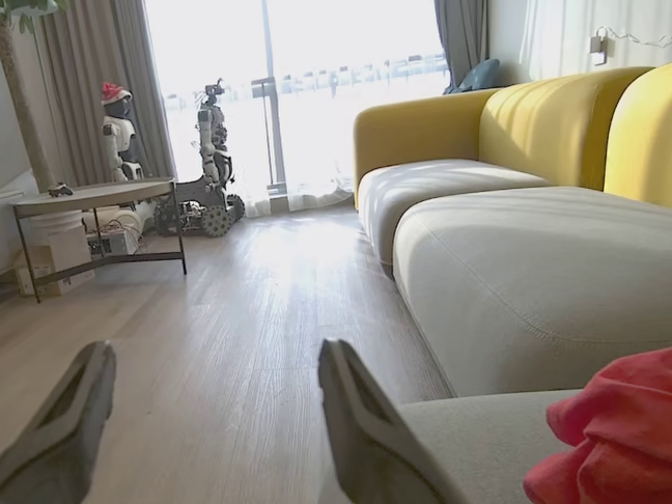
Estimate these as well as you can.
Prompt: Compare the depth of the surface at x=224, y=221 and the surface at x=273, y=455; which is closer to the camera?
1: the surface at x=273, y=455
2: the surface at x=224, y=221
Response: 1

Prompt: Estimate the true distance between the surface at x=634, y=462 and the surface at x=273, y=455.
1: 83 cm
2: 366 cm
3: 223 cm
4: 136 cm
Response: 1

Prompt: For the surface at x=6, y=320 and the surface at x=634, y=462, which is farther from the camera?
1: the surface at x=6, y=320
2: the surface at x=634, y=462
Response: 1

Prompt: Is it more than 100 cm from the camera to the surface at x=463, y=117?
1: No
2: Yes
Response: 2

Prompt: Say the depth of the surface at x=138, y=279.
1: 130 cm
2: 233 cm
Response: 2

Prompt: For the log: distance between the surface at x=138, y=279 and the surface at x=566, y=283?
1: 767 cm
2: 486 cm
3: 308 cm
4: 196 cm
Response: 4

Prompt: Depth to the surface at x=566, y=283, please.
1: 134 cm
2: 52 cm
3: 216 cm
4: 84 cm
Response: 4

Prompt: Give me the direct distance from the surface at x=6, y=320 to the surface at x=224, y=221.
1: 155 cm
2: 221 cm
Response: 1

